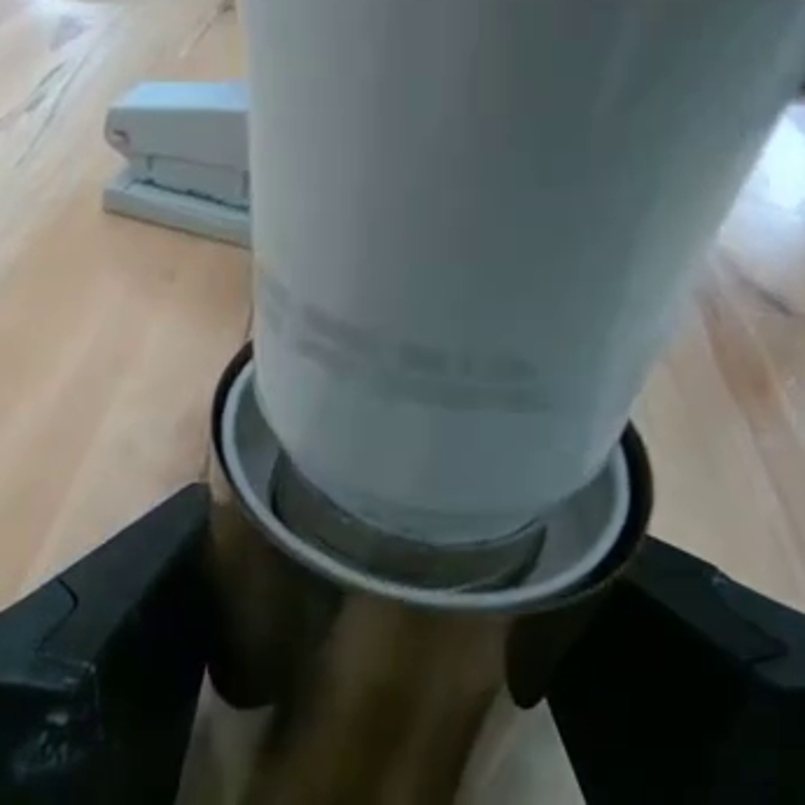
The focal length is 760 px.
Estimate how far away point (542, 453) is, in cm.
6.3
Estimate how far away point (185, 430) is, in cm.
16.4
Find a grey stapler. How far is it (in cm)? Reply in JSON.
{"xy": [176, 127], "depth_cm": 20.8}
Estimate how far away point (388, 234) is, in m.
0.05
